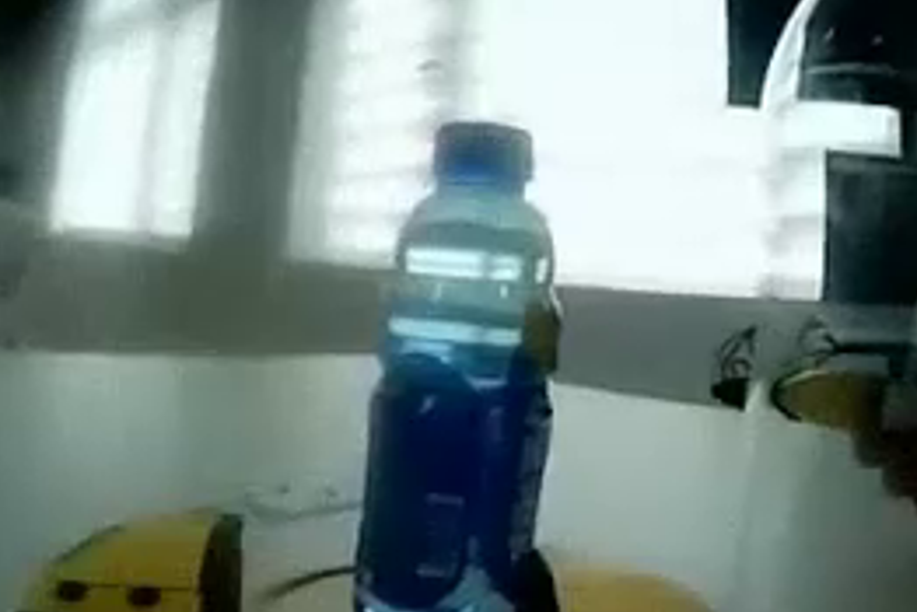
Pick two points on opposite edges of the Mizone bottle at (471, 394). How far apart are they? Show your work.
True size ~ 6.3 cm
Endpoints: (375, 385), (546, 401)
Apparent size = sqrt((546 - 375)**2 + (401 - 385)**2) = 172 px
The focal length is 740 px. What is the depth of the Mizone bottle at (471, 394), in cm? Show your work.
Depth = focal length * true size / apparent size = 740 * 6.3 / 172 = 27.1 cm
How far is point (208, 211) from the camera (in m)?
2.769
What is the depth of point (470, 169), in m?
0.275
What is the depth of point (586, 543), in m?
0.433
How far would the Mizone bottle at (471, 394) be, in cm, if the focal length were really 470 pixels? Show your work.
Depth = focal length * true size / apparent size = 470 * 6.3 / 172 = 17.2 cm
